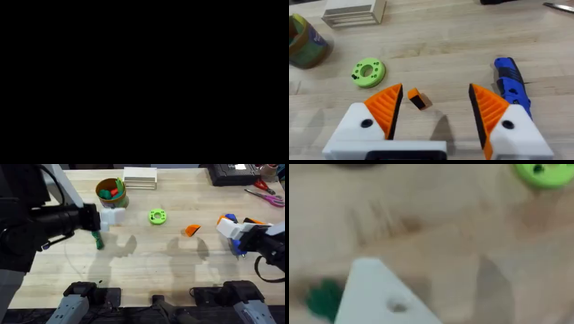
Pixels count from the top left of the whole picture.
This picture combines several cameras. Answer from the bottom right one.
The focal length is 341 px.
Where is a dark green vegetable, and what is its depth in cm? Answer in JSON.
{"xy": [323, 300], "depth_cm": 32.7}
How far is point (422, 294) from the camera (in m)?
0.373
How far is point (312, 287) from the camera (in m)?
0.344
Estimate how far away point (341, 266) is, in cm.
35.7
